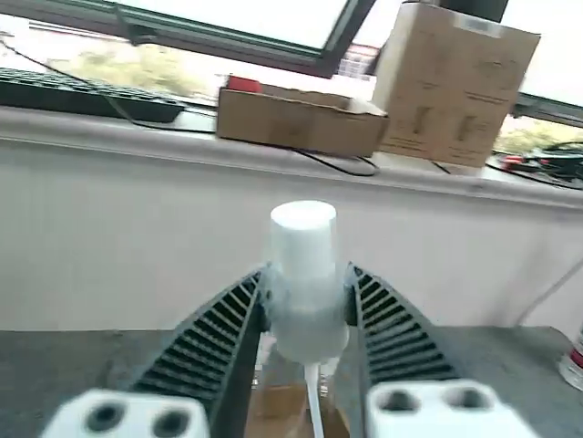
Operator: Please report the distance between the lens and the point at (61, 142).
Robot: The point at (61, 142) sits about 0.435 m away.
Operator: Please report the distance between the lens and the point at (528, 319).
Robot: The point at (528, 319) sits about 0.759 m away.
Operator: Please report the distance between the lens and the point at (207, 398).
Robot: The point at (207, 398) sits about 0.083 m away.
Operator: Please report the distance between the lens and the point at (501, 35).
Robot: The point at (501, 35) sits about 0.568 m away.
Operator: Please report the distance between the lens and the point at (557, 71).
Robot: The point at (557, 71) sits about 0.894 m away.
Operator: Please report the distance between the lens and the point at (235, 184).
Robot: The point at (235, 184) sits about 0.502 m away.
